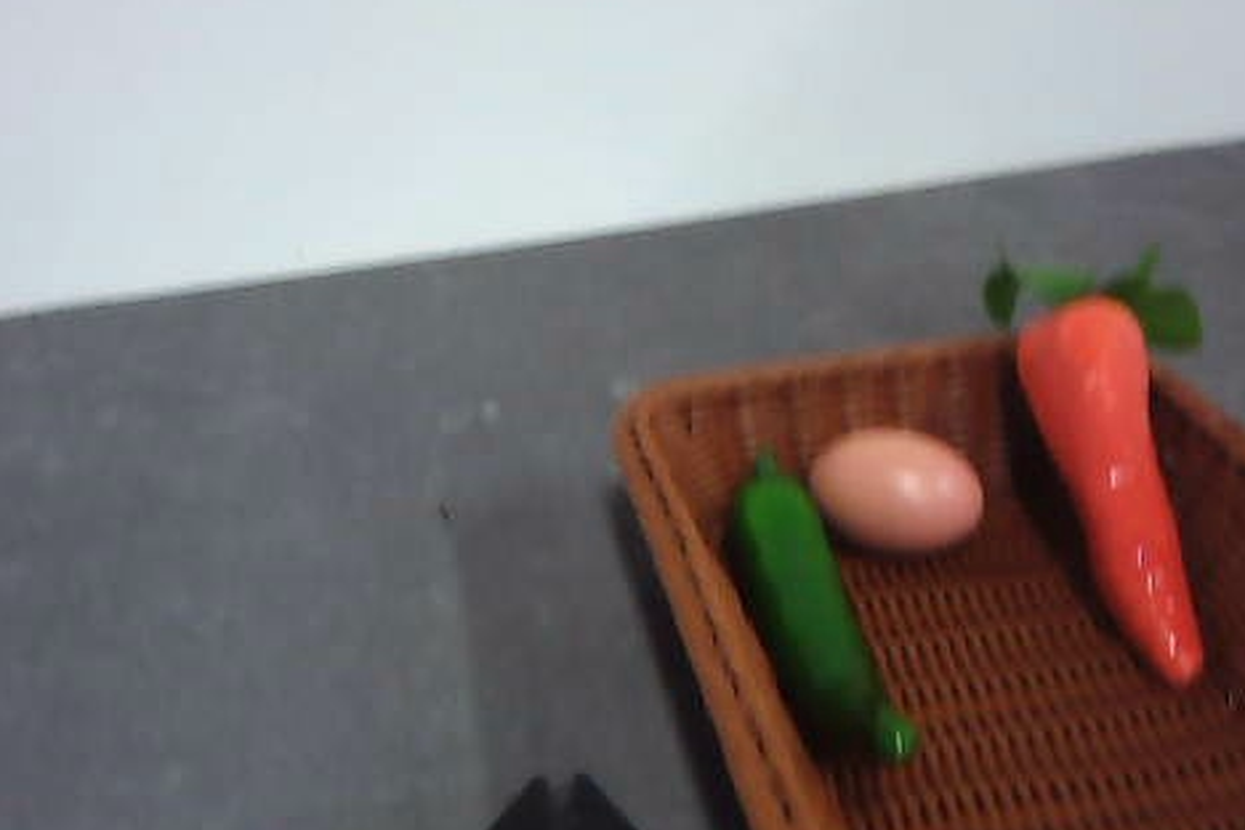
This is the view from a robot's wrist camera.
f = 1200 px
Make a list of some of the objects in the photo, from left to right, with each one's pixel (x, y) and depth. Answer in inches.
- green cucumber: [780, 554]; 15.3 in
- red chili pepper: [1084, 371]; 16.1 in

